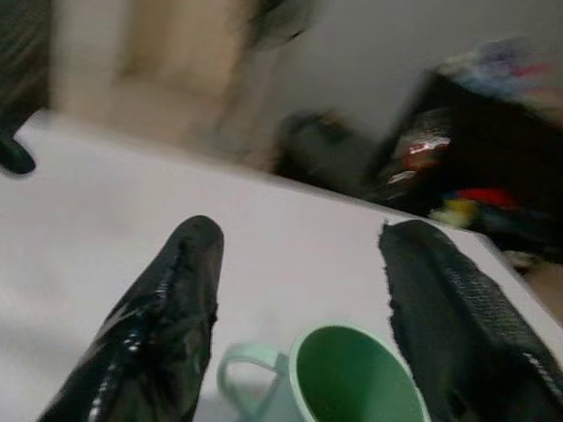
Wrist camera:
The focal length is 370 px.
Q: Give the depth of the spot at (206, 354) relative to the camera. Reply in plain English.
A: The camera is separated from the spot at (206, 354) by 0.077 meters.
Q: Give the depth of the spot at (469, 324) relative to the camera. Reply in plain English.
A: The camera is separated from the spot at (469, 324) by 0.062 meters.
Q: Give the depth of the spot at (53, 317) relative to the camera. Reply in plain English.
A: The camera is separated from the spot at (53, 317) by 0.239 meters.
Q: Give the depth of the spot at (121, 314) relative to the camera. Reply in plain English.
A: The camera is separated from the spot at (121, 314) by 0.061 meters.
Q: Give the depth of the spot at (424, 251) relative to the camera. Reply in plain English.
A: The camera is separated from the spot at (424, 251) by 0.077 meters.
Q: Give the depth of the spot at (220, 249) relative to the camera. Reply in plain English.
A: The camera is separated from the spot at (220, 249) by 0.094 meters.
